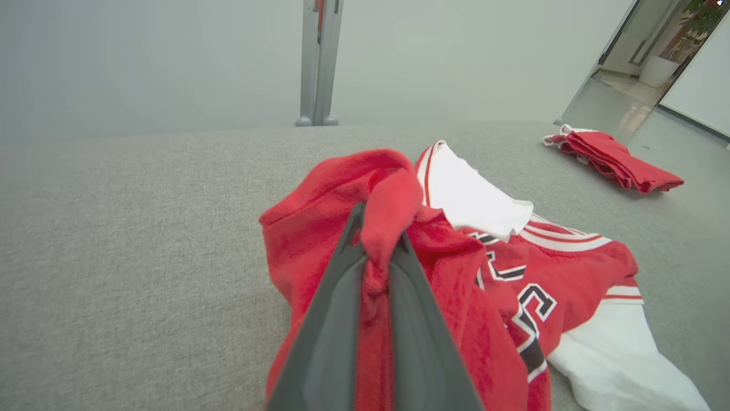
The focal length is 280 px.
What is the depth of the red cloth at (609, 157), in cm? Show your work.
Physical size ≈ 19.6 cm
Edges: (560, 130), (667, 190)
Apparent size = sqrt((667 - 560)^2 + (190 - 130)^2) = 123 px
Depth = focal length * physical size / apparent size = 280 * 19.6 / 123 = 44.6 cm
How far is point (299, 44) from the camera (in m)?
0.570
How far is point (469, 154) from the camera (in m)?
0.391
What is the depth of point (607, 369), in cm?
17.5
